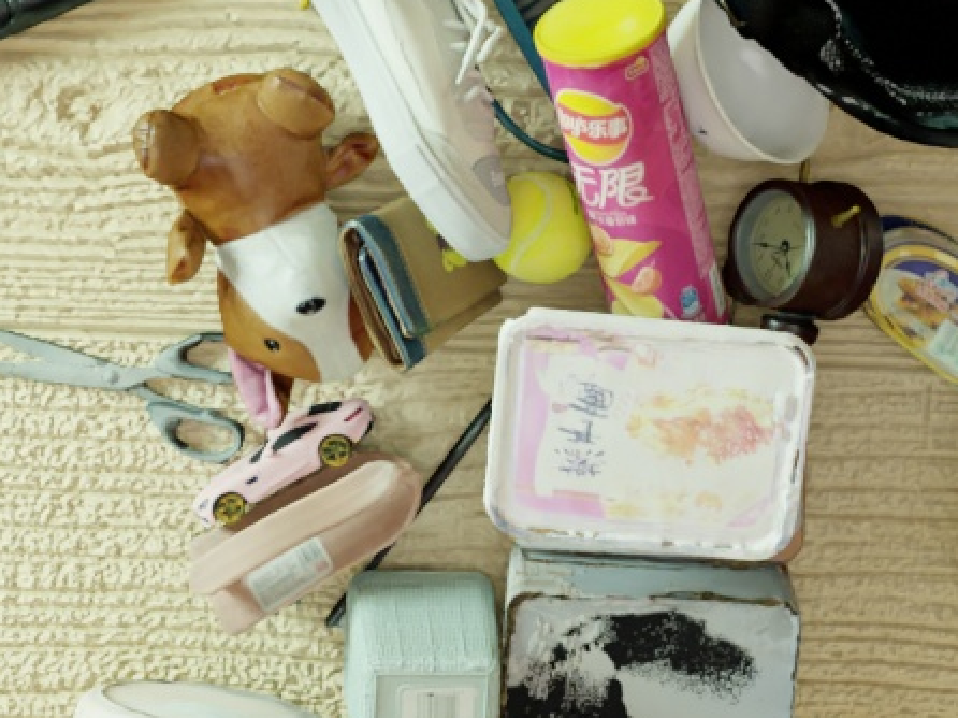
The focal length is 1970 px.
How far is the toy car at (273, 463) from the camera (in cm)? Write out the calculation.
Edges: (195, 516), (372, 410)
Physical size across the line of sight: about 12.2 cm
Apparent size = sqrt((372 - 195)^2 + (516 - 410)^2) = 206 px
Distance = focal length * physical size / apparent size = 1970 * 12.2 / 206 = 116.7 cm
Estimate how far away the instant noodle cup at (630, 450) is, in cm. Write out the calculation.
Edges: (486, 430), (809, 430)
Physical size across the line of sight: about 18.0 cm
Apparent size = 809 - 486 = 323 px
Distance = focal length * physical size / apparent size = 1970 * 18.0 / 323 = 109.8 cm
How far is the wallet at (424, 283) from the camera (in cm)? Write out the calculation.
Edges: (344, 223), (440, 348)
Physical size across the line of sight: about 9.0 cm
Apparent size = sqrt((440 - 344)^2 + (348 - 223)^2) = 158 px
Distance = focal length * physical size / apparent size = 1970 * 9.0 / 158 = 112.2 cm
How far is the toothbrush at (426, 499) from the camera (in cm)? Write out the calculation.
Edges: (492, 405), (327, 627)
Physical size across the line of sight: about 16.8 cm
Apparent size = sqrt((492 - 327)^2 + (627 - 405)^2) = 277 px
Distance = focal length * physical size / apparent size = 1970 * 16.8 / 277 = 119.5 cm
